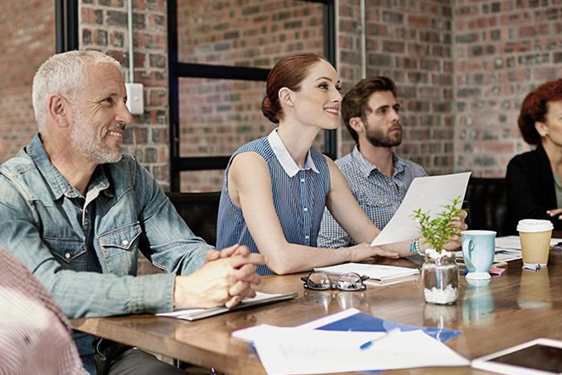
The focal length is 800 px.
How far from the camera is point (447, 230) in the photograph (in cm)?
191

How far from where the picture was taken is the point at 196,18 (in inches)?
177

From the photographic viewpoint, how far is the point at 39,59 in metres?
3.91

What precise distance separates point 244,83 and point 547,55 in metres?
2.19

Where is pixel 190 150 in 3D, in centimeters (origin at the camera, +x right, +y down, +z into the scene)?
(-52, -21, 453)

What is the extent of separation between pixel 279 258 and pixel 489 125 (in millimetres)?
3941

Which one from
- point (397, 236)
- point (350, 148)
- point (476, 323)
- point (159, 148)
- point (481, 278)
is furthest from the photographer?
point (350, 148)

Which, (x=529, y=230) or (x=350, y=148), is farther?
(x=350, y=148)

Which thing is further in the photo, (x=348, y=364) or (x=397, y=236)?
(x=397, y=236)

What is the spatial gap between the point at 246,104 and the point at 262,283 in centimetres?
281

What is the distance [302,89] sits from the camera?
117 inches

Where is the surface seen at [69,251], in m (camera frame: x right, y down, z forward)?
(-0.55, 0.16, 2.04)

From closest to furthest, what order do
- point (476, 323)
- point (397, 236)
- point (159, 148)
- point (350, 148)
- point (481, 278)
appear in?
point (476, 323) < point (481, 278) < point (397, 236) < point (159, 148) < point (350, 148)

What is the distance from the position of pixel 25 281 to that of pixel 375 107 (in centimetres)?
271

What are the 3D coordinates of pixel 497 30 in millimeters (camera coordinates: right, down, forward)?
(1556, -1129, 5847)

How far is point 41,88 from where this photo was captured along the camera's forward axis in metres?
2.19

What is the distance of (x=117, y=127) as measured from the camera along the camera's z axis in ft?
7.15

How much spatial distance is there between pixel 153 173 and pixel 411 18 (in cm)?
249

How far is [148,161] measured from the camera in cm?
423

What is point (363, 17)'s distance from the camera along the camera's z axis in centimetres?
537

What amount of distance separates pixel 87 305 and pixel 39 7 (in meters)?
2.56

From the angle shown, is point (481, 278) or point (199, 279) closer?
point (199, 279)

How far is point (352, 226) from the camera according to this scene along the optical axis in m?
2.96
